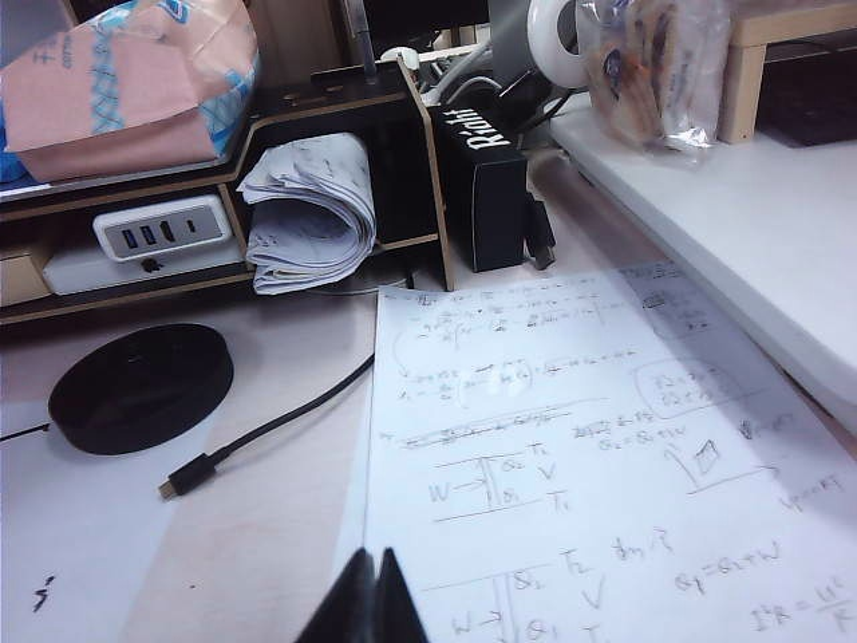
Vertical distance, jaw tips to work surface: 13.6cm
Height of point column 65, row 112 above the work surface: 15.5cm
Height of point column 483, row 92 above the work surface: 6.9cm
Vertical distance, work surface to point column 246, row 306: 0.0cm
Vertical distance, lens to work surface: 21.8cm
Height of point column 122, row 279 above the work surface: 4.6cm
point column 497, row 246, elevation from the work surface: 1.9cm
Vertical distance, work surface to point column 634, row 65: 11.9cm
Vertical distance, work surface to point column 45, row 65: 17.7cm
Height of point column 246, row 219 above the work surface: 7.4cm
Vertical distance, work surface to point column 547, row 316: 0.0cm
